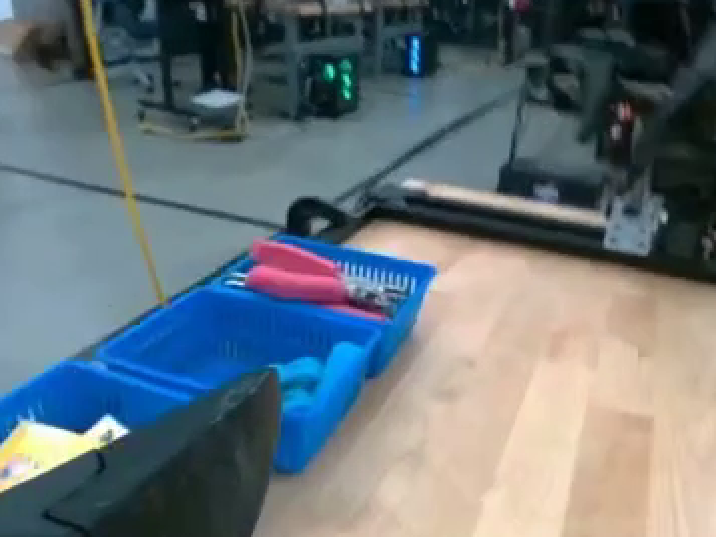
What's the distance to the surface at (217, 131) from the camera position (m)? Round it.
around 4.46 metres
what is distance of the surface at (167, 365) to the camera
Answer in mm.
around 485 millimetres
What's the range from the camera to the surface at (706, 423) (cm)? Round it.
around 45 centimetres
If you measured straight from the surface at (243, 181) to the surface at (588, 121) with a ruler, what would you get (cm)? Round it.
around 318 centimetres
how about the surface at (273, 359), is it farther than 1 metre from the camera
no
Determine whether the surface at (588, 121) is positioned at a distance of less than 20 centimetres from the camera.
no
